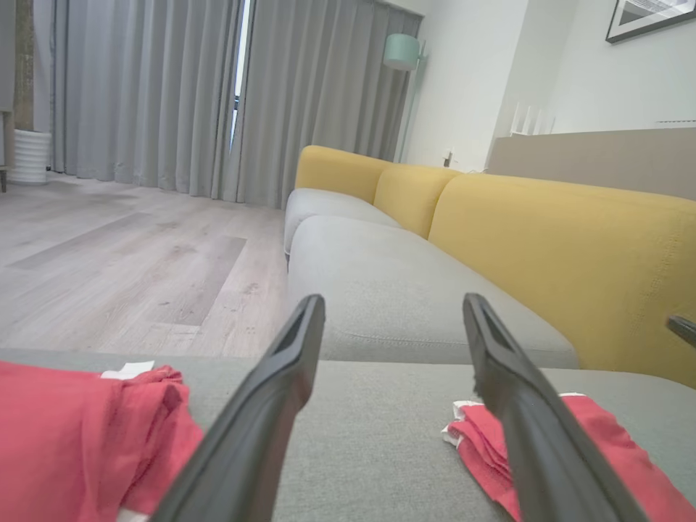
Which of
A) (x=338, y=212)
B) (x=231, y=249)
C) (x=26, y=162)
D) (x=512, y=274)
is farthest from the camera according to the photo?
(x=26, y=162)

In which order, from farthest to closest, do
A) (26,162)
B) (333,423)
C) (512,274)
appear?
1. (26,162)
2. (512,274)
3. (333,423)

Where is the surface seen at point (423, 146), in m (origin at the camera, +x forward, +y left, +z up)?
(2.765, -0.598, 0.892)

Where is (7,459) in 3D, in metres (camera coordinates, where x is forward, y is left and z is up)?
(0.164, 0.153, -0.089)

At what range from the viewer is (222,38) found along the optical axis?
3.13 m

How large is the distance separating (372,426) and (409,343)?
11.37 inches

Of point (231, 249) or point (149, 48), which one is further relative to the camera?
point (149, 48)

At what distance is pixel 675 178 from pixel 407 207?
4.011 feet

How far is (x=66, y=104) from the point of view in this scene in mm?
3086

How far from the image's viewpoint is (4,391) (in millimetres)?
244

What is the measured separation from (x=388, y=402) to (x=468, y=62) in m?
2.42

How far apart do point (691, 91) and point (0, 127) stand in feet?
10.84

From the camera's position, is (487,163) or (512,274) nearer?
(512,274)

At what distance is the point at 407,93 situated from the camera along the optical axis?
11.175ft

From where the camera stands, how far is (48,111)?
3.04 metres

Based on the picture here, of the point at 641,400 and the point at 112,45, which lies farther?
the point at 112,45

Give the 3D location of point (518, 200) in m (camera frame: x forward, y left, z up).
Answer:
(1.049, -0.525, 0.188)

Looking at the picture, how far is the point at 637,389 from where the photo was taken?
46.2 centimetres

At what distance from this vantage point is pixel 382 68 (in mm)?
3359

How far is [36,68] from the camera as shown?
2.81m

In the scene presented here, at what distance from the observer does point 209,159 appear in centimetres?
335.3

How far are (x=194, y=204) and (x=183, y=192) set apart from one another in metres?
0.49

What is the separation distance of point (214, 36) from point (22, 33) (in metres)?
1.27
